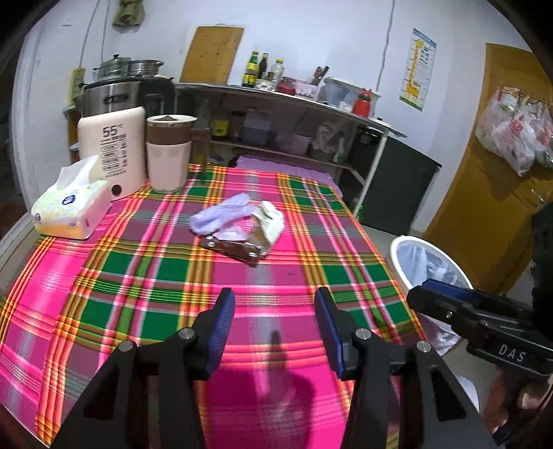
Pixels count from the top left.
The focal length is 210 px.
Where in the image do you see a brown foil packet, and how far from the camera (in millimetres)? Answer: (235, 248), 253 millimetres
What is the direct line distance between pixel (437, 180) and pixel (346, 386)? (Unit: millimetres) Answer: 1685 millimetres
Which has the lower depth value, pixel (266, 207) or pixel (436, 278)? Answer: pixel (266, 207)
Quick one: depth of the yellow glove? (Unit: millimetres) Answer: can't see any yellow glove
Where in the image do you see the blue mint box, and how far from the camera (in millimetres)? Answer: not in the image
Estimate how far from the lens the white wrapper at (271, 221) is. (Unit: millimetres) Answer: 290 millimetres
